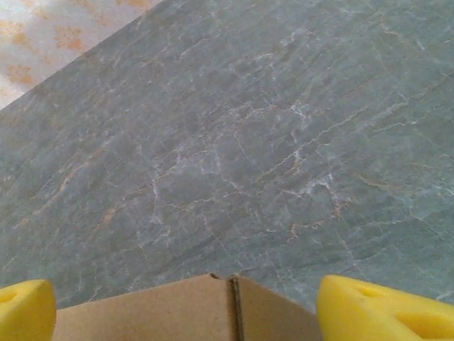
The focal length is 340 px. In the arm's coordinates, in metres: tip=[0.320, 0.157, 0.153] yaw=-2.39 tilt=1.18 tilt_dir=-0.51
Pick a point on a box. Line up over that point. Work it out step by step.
Box: pixel (207, 324)
Where the gripper would land: (192, 296)
Error right in the image ≈ 0.005 m
Error up in the image ≈ -0.008 m
Image right, in the arm's axes = (cos(yaw), sin(yaw)) = (cos(-2.39), sin(-2.39)) = (-0.731, -0.683)
Image up, in the arm's axes = (-sin(yaw), cos(yaw)) = (0.683, -0.731)
Move = error right × image right + error up × image up = 0.005 × (-0.731, -0.683) + (-0.008) × (0.683, -0.731) = (-0.009, 0.002) m
Target = tip + move = (0.320, 0.157) + (-0.009, 0.002) = (0.311, 0.159) m
Distance to move = √((-0.009)² + 0.002²) = 0.009 m
Already lined up (within 0.02 m)? 0.009 < 0.02, so yes
